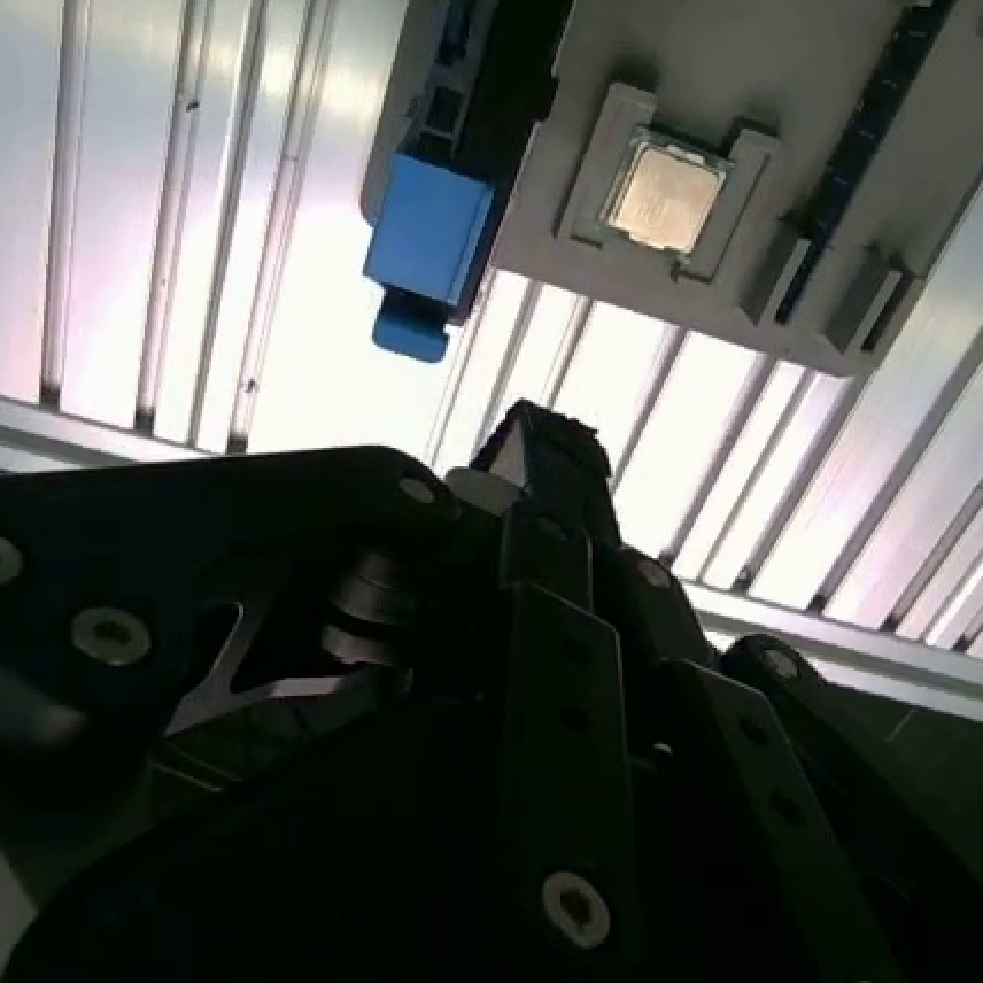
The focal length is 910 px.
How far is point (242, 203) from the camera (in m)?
0.34
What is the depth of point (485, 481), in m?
0.14
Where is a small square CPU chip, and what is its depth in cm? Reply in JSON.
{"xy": [664, 194], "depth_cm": 31.6}
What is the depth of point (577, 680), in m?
0.09
